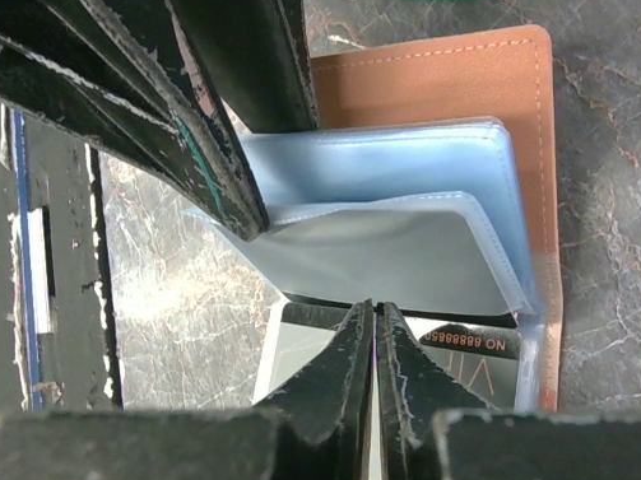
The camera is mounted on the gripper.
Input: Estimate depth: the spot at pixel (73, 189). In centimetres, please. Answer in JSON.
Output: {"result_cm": 30.6}
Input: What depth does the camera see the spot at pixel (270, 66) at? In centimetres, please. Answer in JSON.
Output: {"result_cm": 14.2}
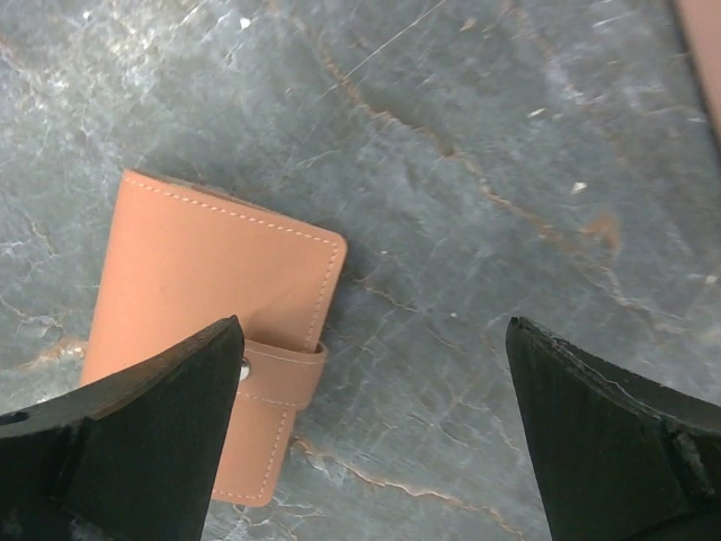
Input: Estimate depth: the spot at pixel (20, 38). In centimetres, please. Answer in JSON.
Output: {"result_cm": 16.1}
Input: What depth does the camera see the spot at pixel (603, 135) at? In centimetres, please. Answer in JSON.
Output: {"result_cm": 17.9}
